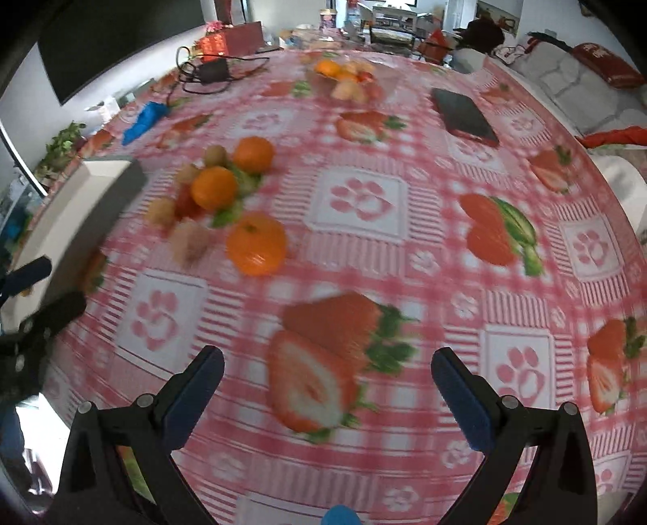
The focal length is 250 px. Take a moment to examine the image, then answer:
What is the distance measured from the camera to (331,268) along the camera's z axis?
158 mm

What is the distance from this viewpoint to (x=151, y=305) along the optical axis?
14.8 cm

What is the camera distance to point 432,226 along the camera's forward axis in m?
0.172

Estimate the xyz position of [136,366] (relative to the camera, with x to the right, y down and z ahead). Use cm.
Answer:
(-13.1, 6.3, 12.7)

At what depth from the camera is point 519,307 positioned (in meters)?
0.140

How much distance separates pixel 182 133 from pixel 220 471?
0.370 meters

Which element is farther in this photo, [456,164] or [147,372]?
[456,164]

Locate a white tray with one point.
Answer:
(73, 210)

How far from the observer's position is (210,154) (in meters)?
0.192

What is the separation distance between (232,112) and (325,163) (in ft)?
0.622

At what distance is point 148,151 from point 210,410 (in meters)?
0.334

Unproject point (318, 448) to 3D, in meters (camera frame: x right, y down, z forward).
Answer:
(-0.004, 0.091, 0.109)

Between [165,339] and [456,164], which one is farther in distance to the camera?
[456,164]

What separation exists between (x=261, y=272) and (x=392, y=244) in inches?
3.48

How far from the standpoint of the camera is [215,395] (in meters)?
0.122

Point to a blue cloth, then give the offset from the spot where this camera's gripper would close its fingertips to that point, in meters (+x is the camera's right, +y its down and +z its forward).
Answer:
[144,121], offset (-0.318, -0.305, 0.156)

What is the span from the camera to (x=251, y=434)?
112mm

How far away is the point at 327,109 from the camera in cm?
26.0

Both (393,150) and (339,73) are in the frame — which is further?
(339,73)

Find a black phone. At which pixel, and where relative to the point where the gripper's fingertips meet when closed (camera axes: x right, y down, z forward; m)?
[465,115], offset (0.191, -0.257, 0.123)
